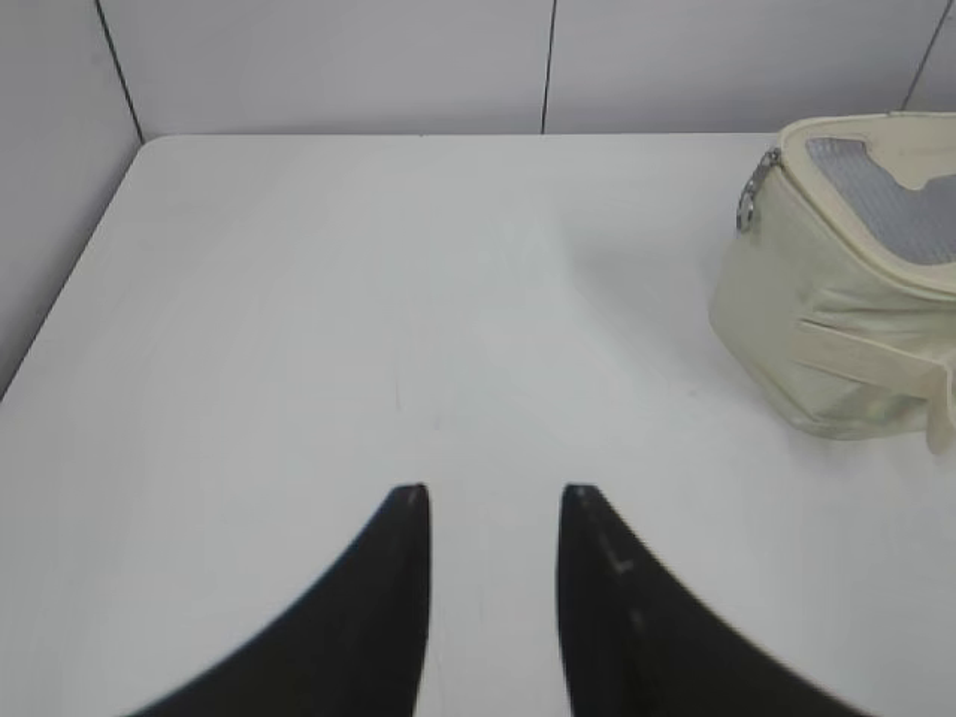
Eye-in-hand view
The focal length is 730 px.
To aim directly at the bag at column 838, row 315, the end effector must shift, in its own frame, down.
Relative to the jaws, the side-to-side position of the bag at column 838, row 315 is 19.0 cm right.
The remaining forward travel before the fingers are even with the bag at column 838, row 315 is 27.9 cm.
